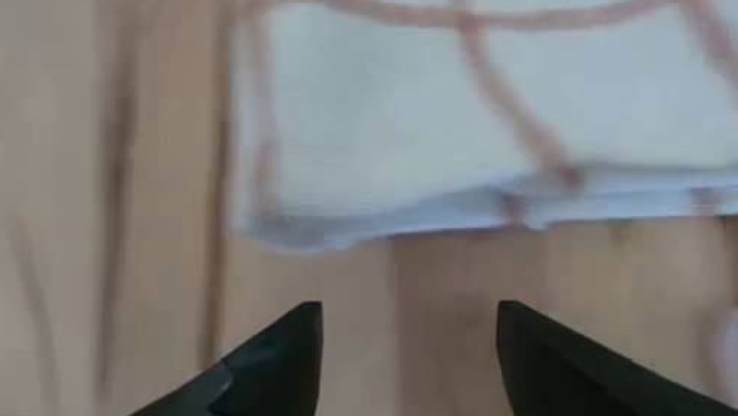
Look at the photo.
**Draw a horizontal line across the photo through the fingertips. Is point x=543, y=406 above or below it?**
below

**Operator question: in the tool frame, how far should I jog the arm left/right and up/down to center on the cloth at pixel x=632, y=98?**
right: 6.3 centimetres; up: 4.7 centimetres

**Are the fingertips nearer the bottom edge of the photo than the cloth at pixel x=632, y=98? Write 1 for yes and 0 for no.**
1

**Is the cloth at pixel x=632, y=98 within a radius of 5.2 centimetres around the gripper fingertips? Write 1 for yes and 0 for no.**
0

